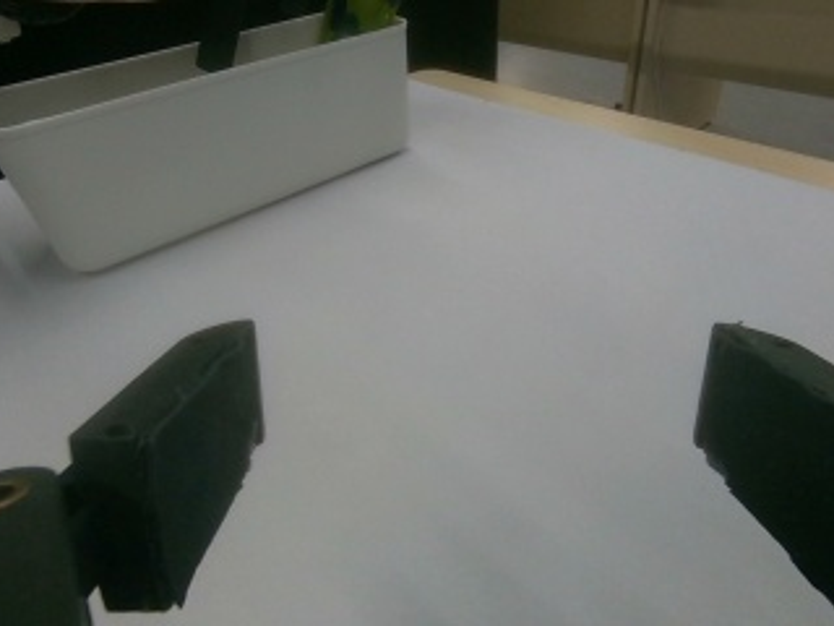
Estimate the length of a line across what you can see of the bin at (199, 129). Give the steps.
Real size ≈ 26.0 cm
Opposite edges: (17, 190), (404, 35)
Size in the image = √((404 − 17)² + (190 − 35)²) = 417 px
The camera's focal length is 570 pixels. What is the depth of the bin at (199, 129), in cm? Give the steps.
Depth = focal length × real size / size in the image = 570 × 26.0 / 417 = 35.5 cm
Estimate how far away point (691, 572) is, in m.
0.18
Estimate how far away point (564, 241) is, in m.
0.34
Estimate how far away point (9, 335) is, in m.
0.31
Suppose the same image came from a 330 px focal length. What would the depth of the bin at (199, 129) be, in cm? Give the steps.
Depth = focal length × real size / size in the image = 330 × 26.0 / 417 = 20.6 cm
